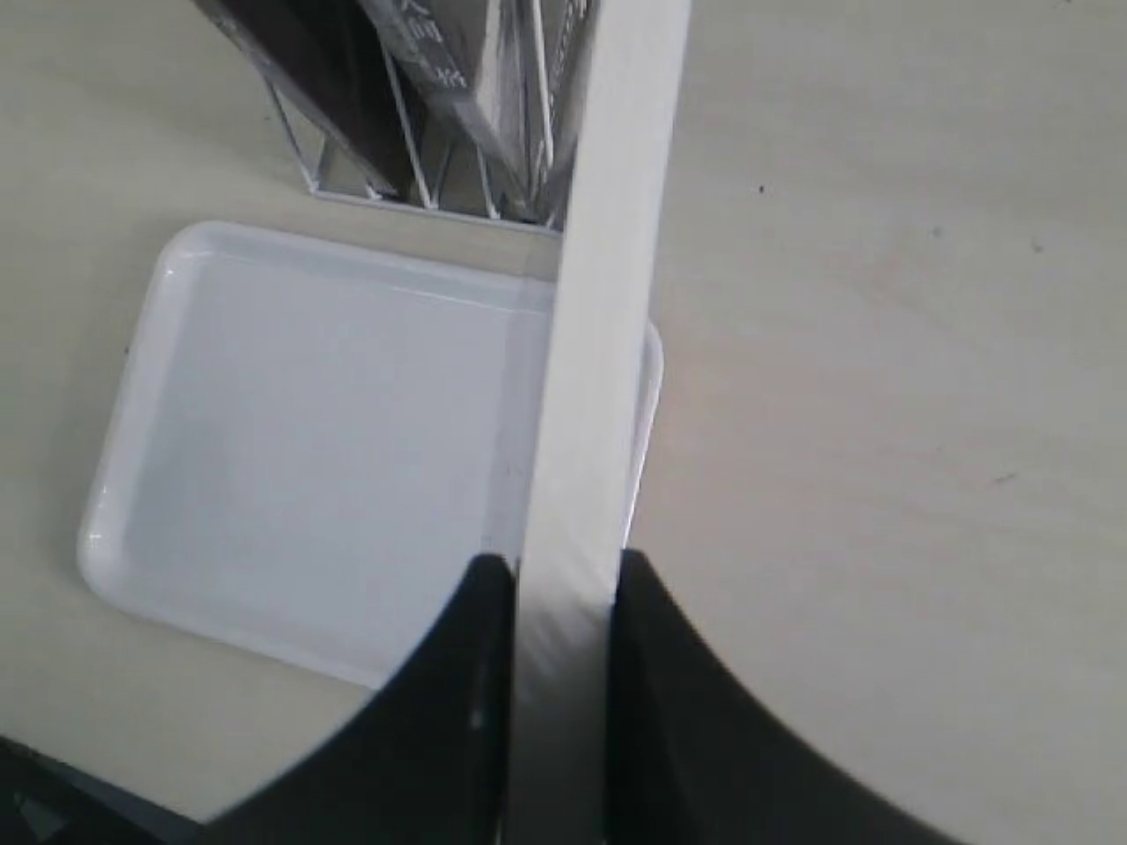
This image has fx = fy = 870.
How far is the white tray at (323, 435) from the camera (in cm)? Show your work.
True size ~ 19.5 cm
Edge pixels: (270, 656), (376, 252)
Apparent size = sqrt((376 - 270)**2 + (656 - 252)**2) = 418 px
Distance = focal length * true size / apparent size = 870 * 19.5 / 418 = 40.6 cm
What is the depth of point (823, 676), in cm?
35.5
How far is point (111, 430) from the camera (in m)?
0.437
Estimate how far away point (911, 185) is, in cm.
37.9
